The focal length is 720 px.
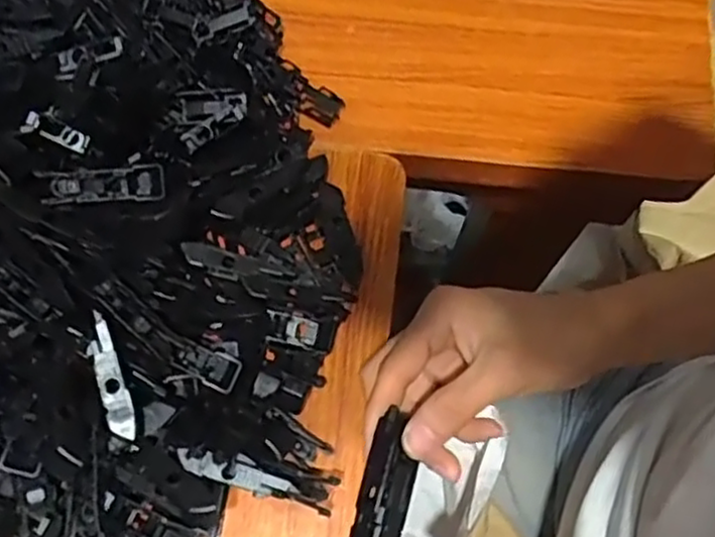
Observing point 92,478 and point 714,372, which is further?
point 714,372

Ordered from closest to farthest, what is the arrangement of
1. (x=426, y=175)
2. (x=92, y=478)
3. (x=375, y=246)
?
1. (x=92, y=478)
2. (x=375, y=246)
3. (x=426, y=175)

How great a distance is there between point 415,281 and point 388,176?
574mm

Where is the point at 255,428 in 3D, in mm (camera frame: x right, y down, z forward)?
(-55, 86, 386)

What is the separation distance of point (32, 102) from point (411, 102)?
24.0 cm

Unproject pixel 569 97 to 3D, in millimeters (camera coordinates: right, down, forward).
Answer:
(141, -113, 491)

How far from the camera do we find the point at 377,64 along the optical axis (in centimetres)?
50.0

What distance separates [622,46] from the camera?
1.665 feet

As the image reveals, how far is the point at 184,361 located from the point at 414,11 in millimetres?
296

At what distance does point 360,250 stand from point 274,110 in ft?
0.34

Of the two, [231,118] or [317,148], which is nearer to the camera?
[231,118]

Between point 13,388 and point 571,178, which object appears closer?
point 13,388

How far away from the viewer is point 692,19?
1.718ft

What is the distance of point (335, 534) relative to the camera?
0.39m

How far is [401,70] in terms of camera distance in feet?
1.63

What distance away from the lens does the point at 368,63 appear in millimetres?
500

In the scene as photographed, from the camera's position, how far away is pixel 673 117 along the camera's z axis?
1.594ft

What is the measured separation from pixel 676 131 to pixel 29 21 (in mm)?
414

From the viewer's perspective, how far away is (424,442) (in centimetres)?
31.2

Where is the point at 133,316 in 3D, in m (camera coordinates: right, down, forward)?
(-0.119, 0.026, 0.382)

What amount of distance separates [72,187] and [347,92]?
0.19 meters

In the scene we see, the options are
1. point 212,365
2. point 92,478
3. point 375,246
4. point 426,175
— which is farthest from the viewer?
point 426,175

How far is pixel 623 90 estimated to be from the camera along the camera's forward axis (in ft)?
1.61
